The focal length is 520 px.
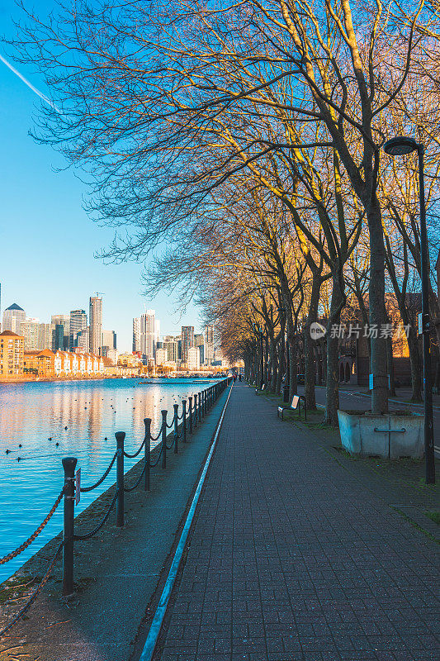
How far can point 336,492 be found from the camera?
8.57 m

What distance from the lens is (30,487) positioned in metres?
13.9

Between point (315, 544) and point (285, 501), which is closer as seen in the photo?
point (315, 544)

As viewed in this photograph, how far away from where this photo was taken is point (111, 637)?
4.03m

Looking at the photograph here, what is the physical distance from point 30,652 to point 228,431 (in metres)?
14.8

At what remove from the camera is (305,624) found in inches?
161

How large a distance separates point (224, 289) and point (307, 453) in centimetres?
1926

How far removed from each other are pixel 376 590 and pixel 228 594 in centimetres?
134

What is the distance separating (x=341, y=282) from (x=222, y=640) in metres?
13.9

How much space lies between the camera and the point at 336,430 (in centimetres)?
1723

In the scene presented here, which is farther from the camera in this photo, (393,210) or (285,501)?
(393,210)

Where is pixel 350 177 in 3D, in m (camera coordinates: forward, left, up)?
(12.63, -3.17, 3.72)

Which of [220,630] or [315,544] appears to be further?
[315,544]

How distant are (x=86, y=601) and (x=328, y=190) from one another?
17866 mm

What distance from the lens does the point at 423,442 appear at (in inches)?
453

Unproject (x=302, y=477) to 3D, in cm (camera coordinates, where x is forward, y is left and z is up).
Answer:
(994, -158, -280)

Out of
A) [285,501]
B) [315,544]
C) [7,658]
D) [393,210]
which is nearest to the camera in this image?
[7,658]

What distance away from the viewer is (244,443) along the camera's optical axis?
1520 centimetres

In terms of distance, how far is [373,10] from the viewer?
12.2 meters

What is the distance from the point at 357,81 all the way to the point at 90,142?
6.16 m

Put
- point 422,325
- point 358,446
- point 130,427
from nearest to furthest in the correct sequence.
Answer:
point 422,325
point 358,446
point 130,427

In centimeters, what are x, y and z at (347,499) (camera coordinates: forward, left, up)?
(812, -200, -264)

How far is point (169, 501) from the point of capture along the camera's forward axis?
841 cm
